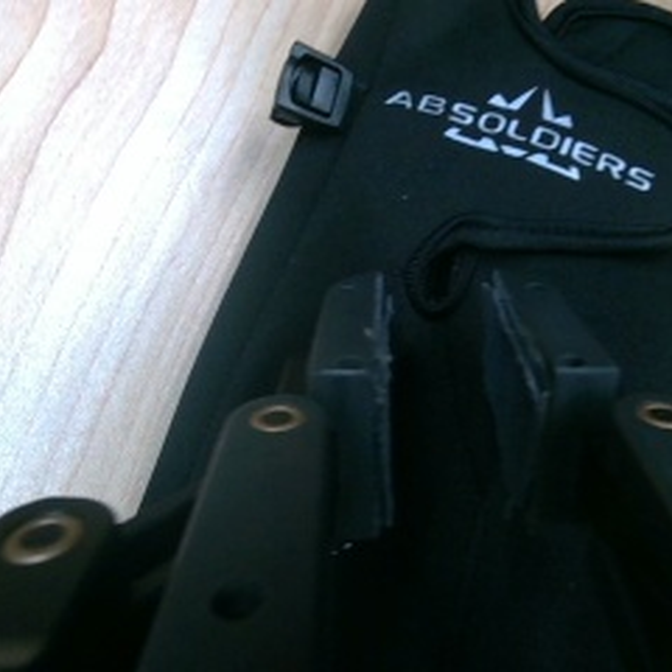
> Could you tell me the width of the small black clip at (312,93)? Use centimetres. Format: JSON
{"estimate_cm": 1.1}
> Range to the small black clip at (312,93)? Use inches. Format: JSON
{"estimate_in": 4.0}
